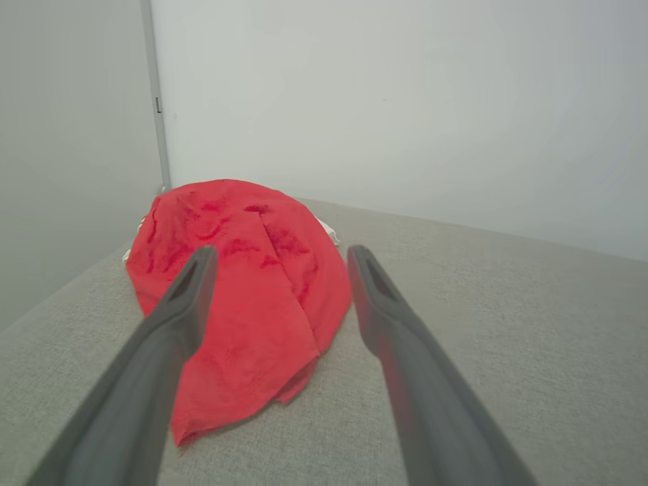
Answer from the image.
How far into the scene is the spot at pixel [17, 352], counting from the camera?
Approx. 26.0 cm
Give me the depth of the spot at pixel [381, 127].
Approx. 68.3 cm
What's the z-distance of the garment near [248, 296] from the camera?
Approx. 28.2 cm
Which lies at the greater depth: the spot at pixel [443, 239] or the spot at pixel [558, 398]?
The spot at pixel [443, 239]
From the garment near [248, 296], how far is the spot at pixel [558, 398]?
Approx. 24.9 cm
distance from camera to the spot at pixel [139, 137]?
Approx. 71.2 cm
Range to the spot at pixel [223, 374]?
Approx. 24.2 cm
